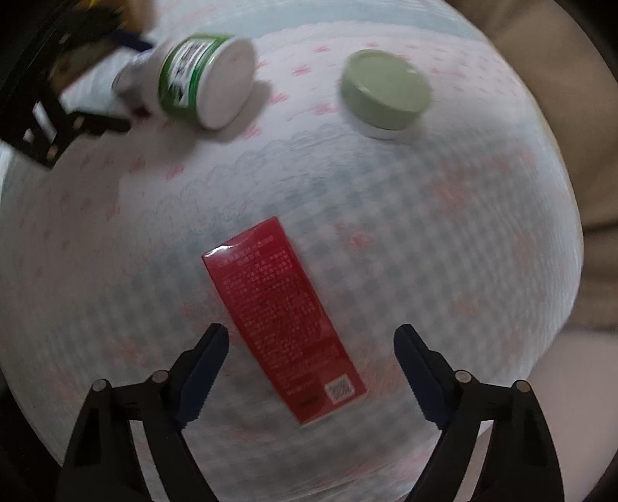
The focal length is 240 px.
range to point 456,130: 0.177 m
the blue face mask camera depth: Not found
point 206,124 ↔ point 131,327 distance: 0.149 m
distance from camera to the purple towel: Not in this picture
